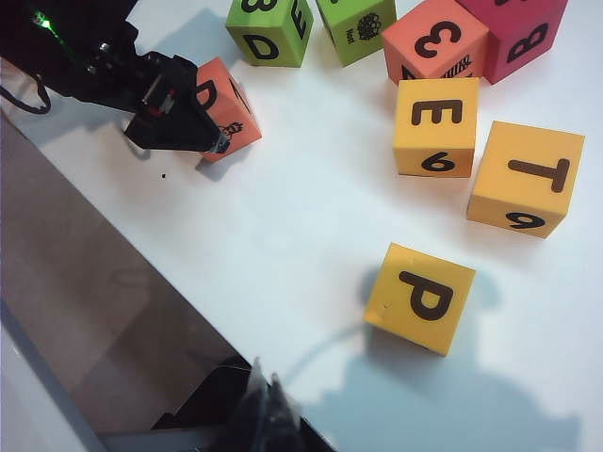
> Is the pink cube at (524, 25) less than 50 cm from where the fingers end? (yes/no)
yes
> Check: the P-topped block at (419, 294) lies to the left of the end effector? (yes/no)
no
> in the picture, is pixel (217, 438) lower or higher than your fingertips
lower
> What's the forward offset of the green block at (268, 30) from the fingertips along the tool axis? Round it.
roughly 31 cm
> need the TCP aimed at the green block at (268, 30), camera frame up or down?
up
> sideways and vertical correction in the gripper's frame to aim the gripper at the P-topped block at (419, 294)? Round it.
7 cm right and 8 cm down
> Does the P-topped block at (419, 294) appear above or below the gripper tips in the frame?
above
